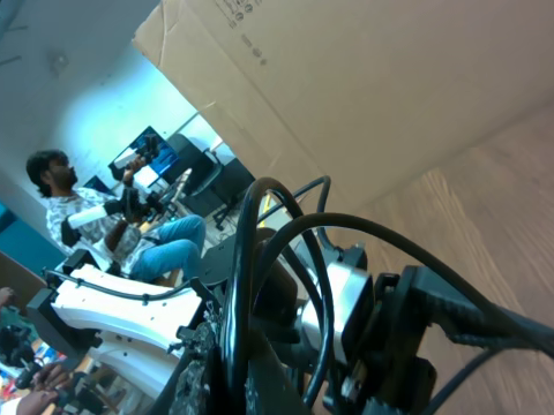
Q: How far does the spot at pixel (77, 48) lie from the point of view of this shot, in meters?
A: 3.686 m
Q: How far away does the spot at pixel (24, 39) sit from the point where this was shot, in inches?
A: 143.6 in
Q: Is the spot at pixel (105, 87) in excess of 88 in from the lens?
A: yes
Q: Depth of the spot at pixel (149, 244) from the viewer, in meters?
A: 2.108 m
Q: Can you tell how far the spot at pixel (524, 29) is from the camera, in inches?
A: 29.6 in
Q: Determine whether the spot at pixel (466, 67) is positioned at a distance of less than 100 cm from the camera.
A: yes
